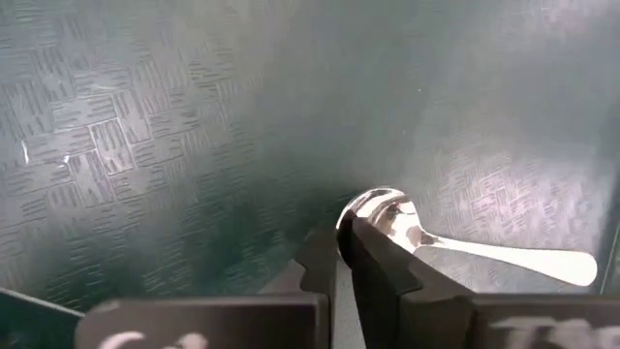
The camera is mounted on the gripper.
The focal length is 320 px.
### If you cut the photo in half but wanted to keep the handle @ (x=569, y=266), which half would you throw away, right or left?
left

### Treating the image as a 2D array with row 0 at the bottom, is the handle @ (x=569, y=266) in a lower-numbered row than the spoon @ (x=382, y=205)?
yes

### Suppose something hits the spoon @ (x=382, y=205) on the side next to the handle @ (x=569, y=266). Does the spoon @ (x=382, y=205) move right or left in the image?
left

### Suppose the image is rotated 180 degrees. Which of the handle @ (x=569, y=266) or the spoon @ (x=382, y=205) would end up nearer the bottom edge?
the spoon

